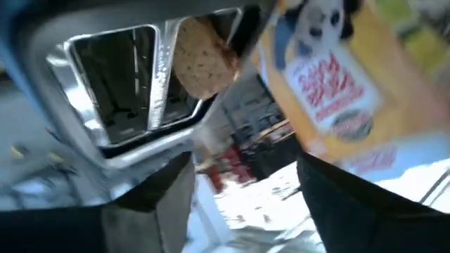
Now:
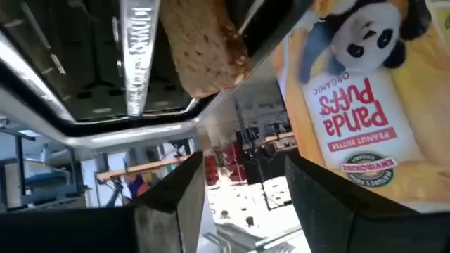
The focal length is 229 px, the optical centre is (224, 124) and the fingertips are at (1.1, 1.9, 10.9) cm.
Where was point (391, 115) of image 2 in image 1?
[358, 75]
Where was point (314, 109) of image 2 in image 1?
[297, 88]
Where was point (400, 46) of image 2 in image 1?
[347, 20]
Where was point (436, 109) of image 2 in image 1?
[386, 63]
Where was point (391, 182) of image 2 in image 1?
[372, 129]
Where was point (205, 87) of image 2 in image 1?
[210, 87]
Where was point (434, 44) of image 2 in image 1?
[369, 13]
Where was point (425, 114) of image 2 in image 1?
[380, 69]
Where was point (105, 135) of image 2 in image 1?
[133, 151]
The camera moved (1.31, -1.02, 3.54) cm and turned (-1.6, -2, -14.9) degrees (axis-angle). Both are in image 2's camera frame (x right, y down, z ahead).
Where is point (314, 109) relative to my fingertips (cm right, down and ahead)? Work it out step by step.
Same point in image 1: (297, 88)
Lens distortion: small
Corrected for the turn = (297, 88) rotated by (1.6, 2, 14.9) degrees = (314, 102)
Disparity in y = 102 - 109 = -7 px, too small to triangulate
Estimated depth ~ 24.8 cm
Right of the camera ~ 9.9 cm
Down from the camera ~ -1.7 cm
Offset = (right, down, depth) - fingertips = (9.9, -1.7, 24.8) - (1.1, 1.9, 10.9) = (8.8, -3.6, 13.9) cm
Between the fingers? no
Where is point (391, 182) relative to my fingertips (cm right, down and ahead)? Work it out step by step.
Same point in image 1: (372, 129)
Lens distortion: small
Corrected for the turn = (372, 129) rotated by (1.6, 2, 14.9) degrees = (377, 162)
Disparity in y = 162 - 182 = -20 px
Pixels from centre = 162 - 124 = 38 px
Depth = (focal length * move down - pixels from centre * move ahead) / disparity = (229 * (-1.02) - 38 * 3.54) / (-20) = (-233.58 - 134.52) / (-20) = -368.1 / (-20) = 18.4 cm
Right of the camera ~ 13.6 cm
Down from the camera ~ 4.7 cm
Offset = (right, down, depth) - fingertips = (13.6, 4.7, 18.4) - (1.1, 1.9, 10.9) = (12.5, 2.8, 7.5) cm
Between the fingers? no
